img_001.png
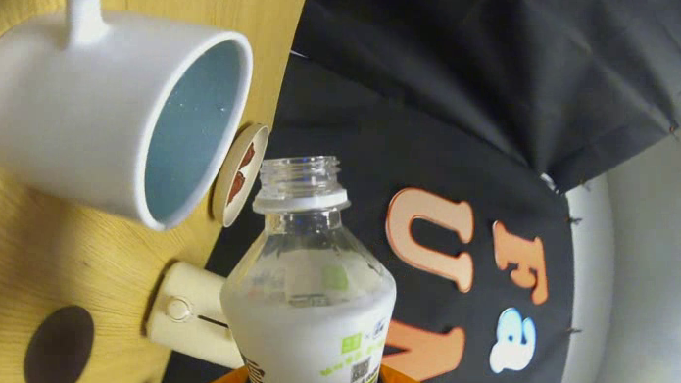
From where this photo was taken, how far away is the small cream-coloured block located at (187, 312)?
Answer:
Around 11.1 inches.
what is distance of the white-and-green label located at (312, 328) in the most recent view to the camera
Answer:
Around 3.0 inches.
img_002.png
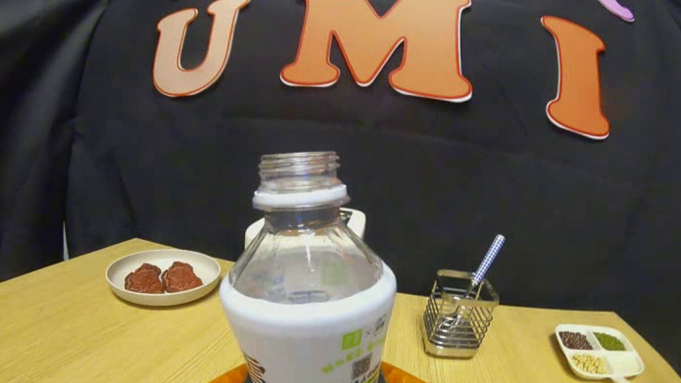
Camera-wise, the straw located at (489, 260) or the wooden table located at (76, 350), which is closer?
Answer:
The wooden table.
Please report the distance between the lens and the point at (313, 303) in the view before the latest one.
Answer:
Around 3.1 inches.
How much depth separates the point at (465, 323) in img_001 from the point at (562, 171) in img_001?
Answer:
Around 20.1 inches.
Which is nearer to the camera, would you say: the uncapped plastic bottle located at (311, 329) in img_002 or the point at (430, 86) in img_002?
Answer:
The uncapped plastic bottle located at (311, 329) in img_002.
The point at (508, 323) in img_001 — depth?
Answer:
Around 28.4 inches.
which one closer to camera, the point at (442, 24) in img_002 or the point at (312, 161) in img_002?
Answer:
The point at (312, 161) in img_002.
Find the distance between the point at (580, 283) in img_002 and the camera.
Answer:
Around 17.1 inches.
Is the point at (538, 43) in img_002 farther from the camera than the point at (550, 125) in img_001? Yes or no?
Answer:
No.
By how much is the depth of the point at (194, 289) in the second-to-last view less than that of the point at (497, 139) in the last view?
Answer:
6.0 inches.
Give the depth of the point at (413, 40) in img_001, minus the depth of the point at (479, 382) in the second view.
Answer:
21.6 inches.
